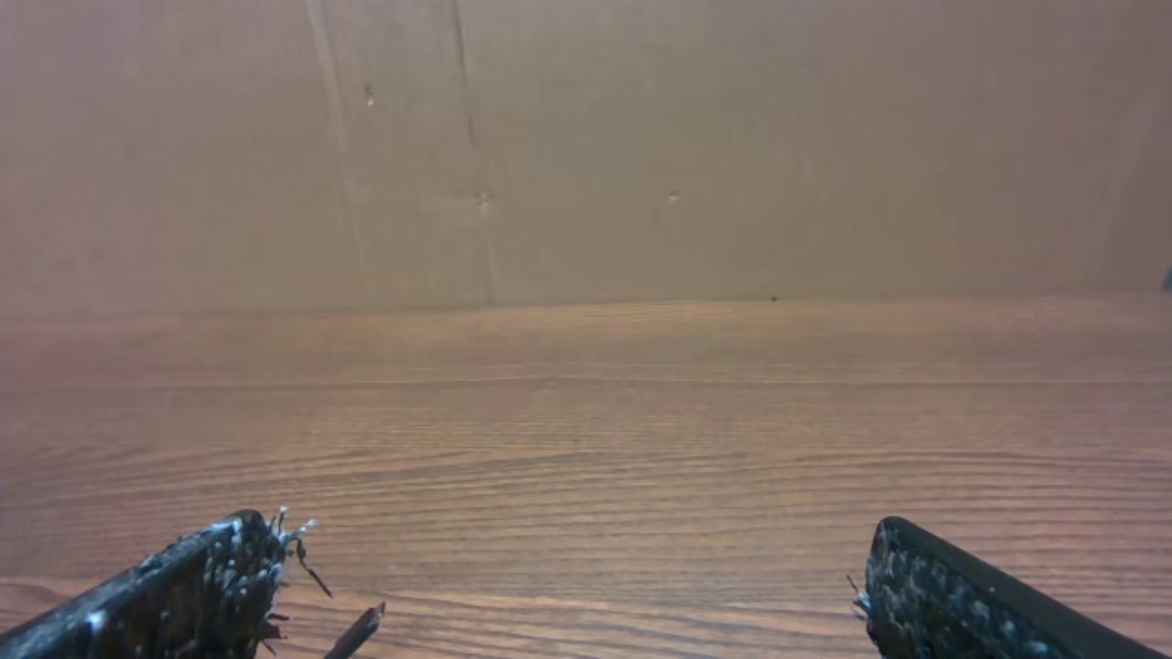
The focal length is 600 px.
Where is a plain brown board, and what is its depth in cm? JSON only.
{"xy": [746, 147], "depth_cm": 56.0}
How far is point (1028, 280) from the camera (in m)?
0.582
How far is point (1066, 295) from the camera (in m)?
0.568
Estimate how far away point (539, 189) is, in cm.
59.8
